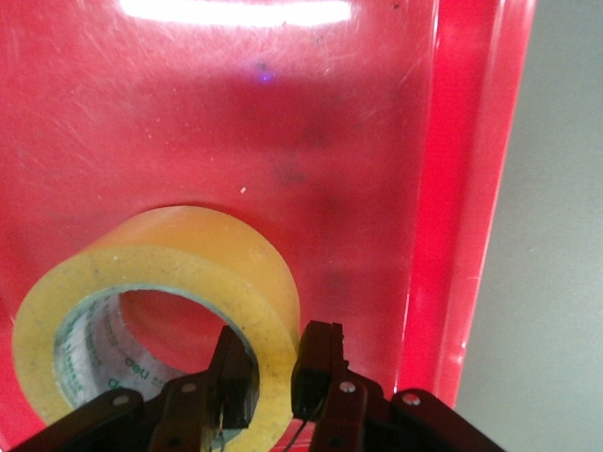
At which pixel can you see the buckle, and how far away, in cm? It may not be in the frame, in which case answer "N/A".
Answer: N/A
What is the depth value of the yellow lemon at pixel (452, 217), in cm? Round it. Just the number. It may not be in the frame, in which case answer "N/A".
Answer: N/A
